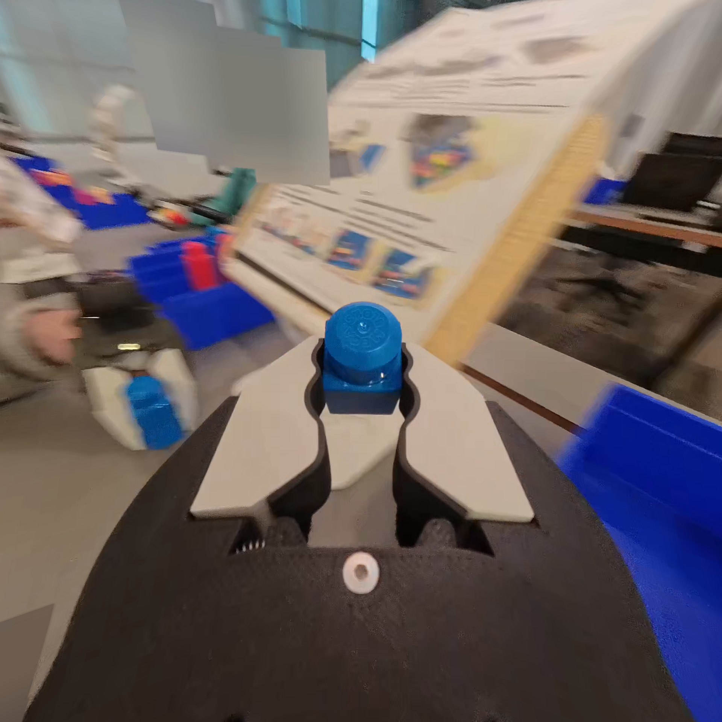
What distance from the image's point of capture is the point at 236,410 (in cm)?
8.8

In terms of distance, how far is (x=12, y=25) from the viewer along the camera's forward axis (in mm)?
2941

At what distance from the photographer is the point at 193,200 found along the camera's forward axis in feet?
5.21

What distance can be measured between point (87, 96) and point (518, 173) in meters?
5.42

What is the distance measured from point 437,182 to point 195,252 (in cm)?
43.1

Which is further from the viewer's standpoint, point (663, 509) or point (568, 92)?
point (663, 509)

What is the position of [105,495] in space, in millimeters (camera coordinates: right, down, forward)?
(-258, 136, 306)

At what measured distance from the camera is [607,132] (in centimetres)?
18.7

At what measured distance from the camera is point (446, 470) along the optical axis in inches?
2.83

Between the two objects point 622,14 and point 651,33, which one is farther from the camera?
point 622,14

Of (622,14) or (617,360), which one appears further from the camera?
(617,360)

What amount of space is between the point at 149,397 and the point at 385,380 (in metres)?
0.26

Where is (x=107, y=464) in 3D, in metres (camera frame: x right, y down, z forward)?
(-0.278, 0.113, 0.333)

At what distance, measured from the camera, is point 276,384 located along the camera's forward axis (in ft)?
0.33

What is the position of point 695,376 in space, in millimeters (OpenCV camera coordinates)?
(1934, 88, 1753)

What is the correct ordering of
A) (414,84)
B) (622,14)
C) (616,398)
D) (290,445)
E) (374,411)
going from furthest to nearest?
(616,398) > (414,84) > (622,14) > (374,411) > (290,445)

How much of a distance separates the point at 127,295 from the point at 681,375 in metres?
2.54

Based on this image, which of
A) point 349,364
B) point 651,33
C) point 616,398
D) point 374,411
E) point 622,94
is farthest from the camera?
point 622,94

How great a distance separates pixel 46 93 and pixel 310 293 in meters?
5.29

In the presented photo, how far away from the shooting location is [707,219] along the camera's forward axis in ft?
4.01

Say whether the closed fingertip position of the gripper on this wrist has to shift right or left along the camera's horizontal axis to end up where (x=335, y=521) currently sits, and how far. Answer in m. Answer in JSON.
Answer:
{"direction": "left", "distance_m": 0.025}

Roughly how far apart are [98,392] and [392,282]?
0.29 meters

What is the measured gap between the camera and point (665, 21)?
20.5 centimetres

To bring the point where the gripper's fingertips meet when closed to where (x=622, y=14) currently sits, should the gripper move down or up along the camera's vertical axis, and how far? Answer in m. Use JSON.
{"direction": "up", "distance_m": 0.250}

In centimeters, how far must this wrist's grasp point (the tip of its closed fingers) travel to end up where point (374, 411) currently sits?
3.3

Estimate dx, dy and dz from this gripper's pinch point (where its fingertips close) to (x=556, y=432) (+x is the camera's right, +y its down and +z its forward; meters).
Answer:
(0.251, 0.100, 0.244)

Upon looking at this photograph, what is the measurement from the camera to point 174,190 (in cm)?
417.4
